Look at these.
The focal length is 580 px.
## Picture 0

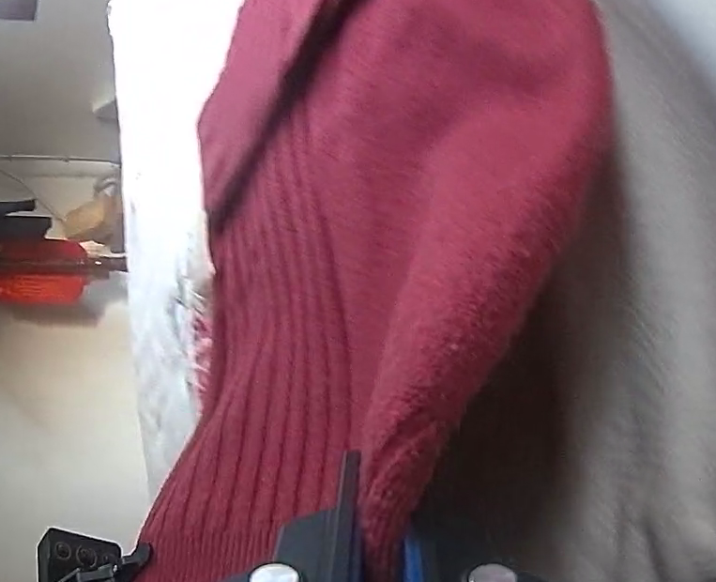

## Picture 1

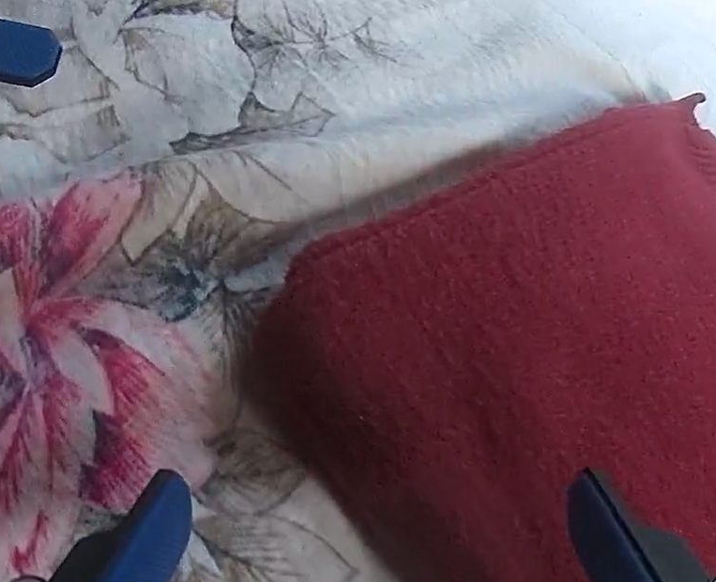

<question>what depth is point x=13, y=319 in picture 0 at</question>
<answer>~229.8 cm.</answer>
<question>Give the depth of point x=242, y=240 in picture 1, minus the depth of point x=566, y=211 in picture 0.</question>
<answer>2.9 cm.</answer>
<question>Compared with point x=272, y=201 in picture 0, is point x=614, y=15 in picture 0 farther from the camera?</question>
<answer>No.</answer>
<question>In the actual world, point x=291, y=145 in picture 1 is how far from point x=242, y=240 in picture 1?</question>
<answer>~4.1 cm.</answer>
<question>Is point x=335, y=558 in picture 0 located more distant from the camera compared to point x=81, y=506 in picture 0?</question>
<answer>No.</answer>
